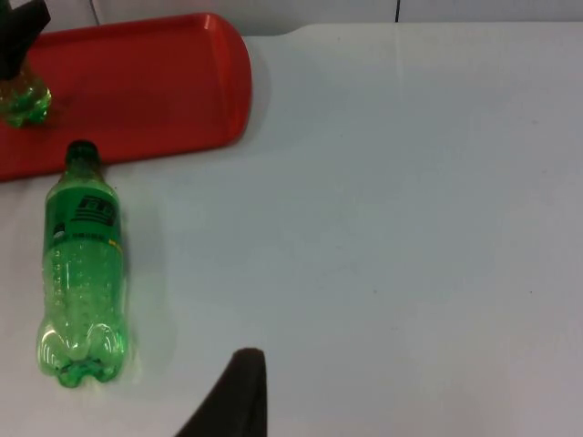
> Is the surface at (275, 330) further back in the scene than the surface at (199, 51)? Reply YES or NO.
NO
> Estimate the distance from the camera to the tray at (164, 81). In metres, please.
0.658
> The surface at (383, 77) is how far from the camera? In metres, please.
0.651
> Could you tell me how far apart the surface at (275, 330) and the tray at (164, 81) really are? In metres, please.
0.361
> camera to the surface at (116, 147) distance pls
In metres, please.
0.585
